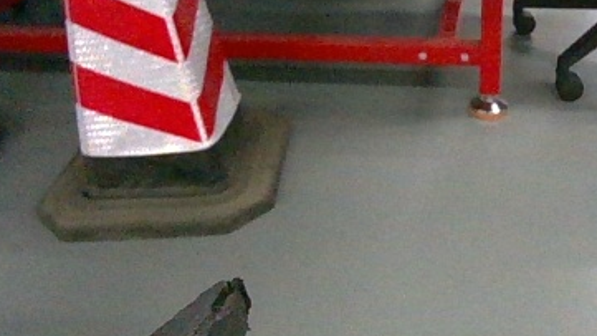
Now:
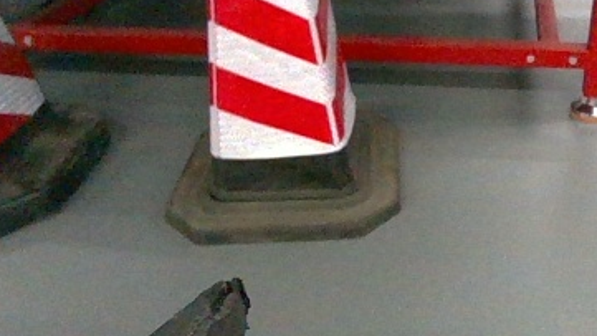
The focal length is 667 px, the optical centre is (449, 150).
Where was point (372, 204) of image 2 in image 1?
[244, 201]
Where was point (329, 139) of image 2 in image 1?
[197, 137]
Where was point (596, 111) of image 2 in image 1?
[494, 108]
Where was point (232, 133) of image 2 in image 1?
[98, 130]
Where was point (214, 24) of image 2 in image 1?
[70, 22]
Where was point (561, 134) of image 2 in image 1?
[457, 131]
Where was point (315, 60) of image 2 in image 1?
[174, 58]
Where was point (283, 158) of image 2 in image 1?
[151, 155]
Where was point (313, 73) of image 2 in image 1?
[174, 71]
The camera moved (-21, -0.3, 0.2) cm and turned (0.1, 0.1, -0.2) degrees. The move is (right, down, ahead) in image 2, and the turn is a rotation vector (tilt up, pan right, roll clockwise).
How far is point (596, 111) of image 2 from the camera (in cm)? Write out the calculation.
In image 1: (494, 108)
Lens distortion: small
Corrected for the turn = (494, 108) rotated by (-0.1, -0.1, 0.2) degrees = (493, 109)
Shift in x = 493 − 596 = -103 px
Pixels from centre = 493 − 449 = 44 px
Depth = (focal length × move right − pixels from centre × move ahead) ÷ shift = (667 × (-21) − 44 × 0.2) ÷ (-103) = (-14007 − 8.8) ÷ (-103) = -14015.8 ÷ (-103) = 136.1 cm
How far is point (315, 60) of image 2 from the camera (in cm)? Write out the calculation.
In image 1: (174, 58)
Lens distortion: small
Corrected for the turn = (174, 58) rotated by (-0.1, -0.1, 0.2) degrees = (173, 58)
Shift in x = 173 − 315 = -142 px
Pixels from centre = 173 − 449 = -276 px
Depth = (focal length × move right − pixels from centre × move ahead) ÷ shift = (667 × (-21) − (-276) × 0.2) ÷ (-142) = (-14007 − (-55.2)) ÷ (-142) = -13951.8 ÷ (-142) = 98.3 cm
